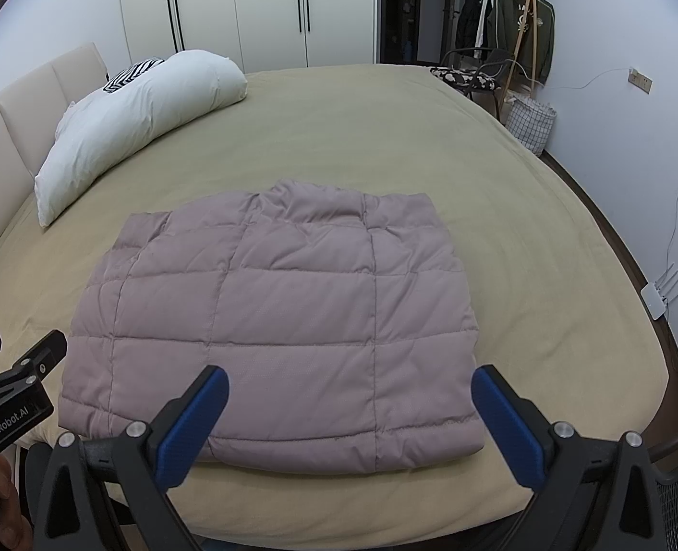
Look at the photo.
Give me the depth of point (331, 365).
22.2 cm.
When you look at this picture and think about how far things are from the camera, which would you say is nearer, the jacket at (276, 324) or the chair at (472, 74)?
The jacket.
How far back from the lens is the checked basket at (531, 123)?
144.8 cm.
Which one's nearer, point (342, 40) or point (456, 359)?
Point (456, 359).
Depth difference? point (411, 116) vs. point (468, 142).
10.5 cm.
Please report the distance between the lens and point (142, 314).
23.9 cm.
